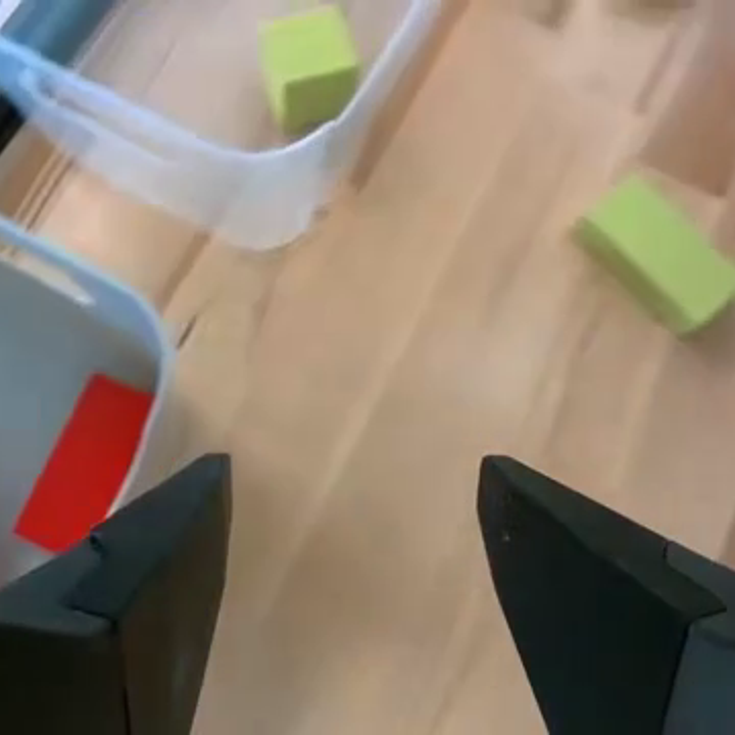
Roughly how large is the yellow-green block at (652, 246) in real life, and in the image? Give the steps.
Physical size ≈ 6.1 cm
Edge pixels: (602, 196), (720, 315)
Size in the image = √((720 − 602)² + (315 − 196)²) = 168 px
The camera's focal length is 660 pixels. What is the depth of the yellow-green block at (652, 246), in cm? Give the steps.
Distance = focal length × physical size ÷ size in the image = 660 × 6.1 ÷ 168 = 24.0 cm
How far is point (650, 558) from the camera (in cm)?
7.2
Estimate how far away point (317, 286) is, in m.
0.253
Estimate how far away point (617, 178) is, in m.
0.267
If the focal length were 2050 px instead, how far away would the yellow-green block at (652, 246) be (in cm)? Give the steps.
Distance = focal length × physical size ÷ size in the image = 2050 × 6.1 ÷ 168 = 74.4 cm
